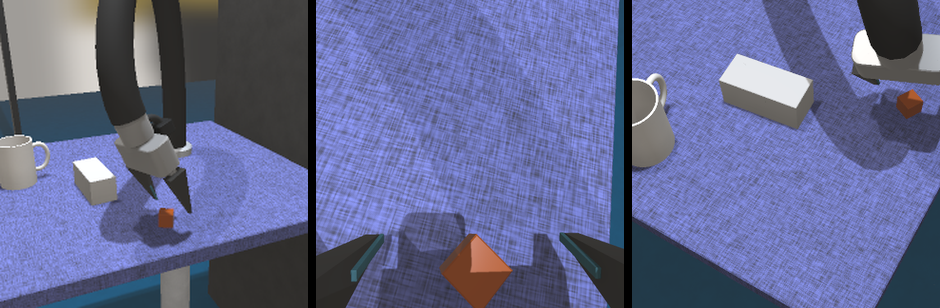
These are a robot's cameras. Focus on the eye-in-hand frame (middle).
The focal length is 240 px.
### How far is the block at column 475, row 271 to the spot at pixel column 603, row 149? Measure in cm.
About 13.3 centimetres, straight-line.

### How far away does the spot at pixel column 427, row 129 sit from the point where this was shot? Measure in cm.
16.9 centimetres.

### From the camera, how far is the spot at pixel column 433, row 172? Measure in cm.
Approximately 16.1 centimetres.

